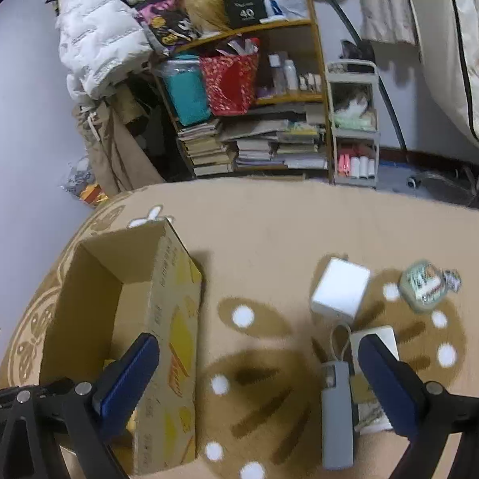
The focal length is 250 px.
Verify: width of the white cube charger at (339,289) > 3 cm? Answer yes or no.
Yes.

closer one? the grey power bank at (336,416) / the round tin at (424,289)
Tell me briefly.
the grey power bank

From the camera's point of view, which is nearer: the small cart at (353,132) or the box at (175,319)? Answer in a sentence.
It's the box.

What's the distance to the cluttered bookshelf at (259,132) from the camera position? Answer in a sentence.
The depth is 94.2 cm.

